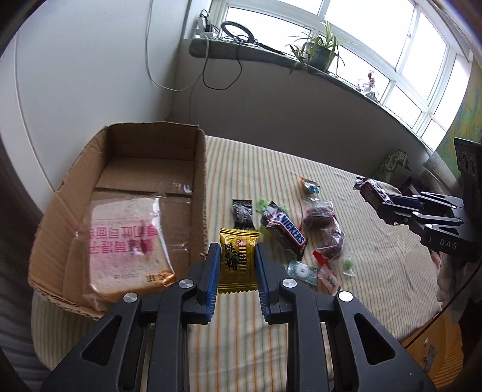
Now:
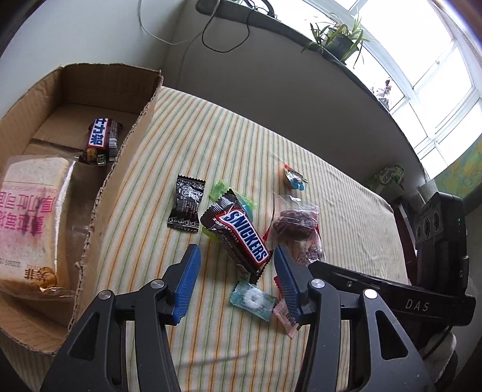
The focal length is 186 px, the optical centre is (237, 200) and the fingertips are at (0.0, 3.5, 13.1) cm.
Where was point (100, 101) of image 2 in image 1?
[146, 153]
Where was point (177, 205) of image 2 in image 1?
[238, 219]
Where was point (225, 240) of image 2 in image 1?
[277, 232]
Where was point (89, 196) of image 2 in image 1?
[169, 222]
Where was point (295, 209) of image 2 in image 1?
[316, 206]
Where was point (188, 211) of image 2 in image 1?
[246, 221]
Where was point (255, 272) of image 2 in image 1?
[299, 251]
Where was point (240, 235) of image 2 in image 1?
[285, 227]
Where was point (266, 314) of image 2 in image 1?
[313, 280]
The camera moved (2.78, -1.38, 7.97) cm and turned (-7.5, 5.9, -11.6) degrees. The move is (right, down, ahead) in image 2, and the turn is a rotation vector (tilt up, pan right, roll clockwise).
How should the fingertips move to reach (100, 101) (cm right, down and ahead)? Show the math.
Same point in image 1: (146, 153)
Lens distortion: too large to triangulate
Depth ≈ 16.4 cm
Right of the camera ≈ -17.6 cm
Down from the camera ≈ -12.6 cm
Offset = (right, down, depth) - fingertips = (-17.6, -12.6, 16.4) - (0.0, 3.5, 13.1) = (-17.6, -16.1, 3.3) cm
Would closing now pinch that exact spot? no
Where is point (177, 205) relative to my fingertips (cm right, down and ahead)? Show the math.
Same point in image 1: (238, 219)
Lens distortion: small
Corrected for the turn = (238, 219) rotated by (7.5, -5.9, 11.6) degrees = (218, 193)
Disparity in x = 218 - 177 = 41 px
Pixels from centre = 218 - 237 = -19 px
Depth = (focal length × move right - pixels from centre × move ahead) / disparity = (186 × 2.78 - (-19) × 7.97) / 41 = (517.08 - (-151.43)) / 41 = 668.51 / 41 = 16.3 cm
Right of the camera ≈ -5.4 cm
Down from the camera ≈ 0.5 cm
Offset = (right, down, depth) - fingertips = (-5.4, 0.5, 16.3) - (0.0, 3.5, 13.1) = (-5.4, -3.0, 3.2) cm
Would closing now pinch that exact spot? no
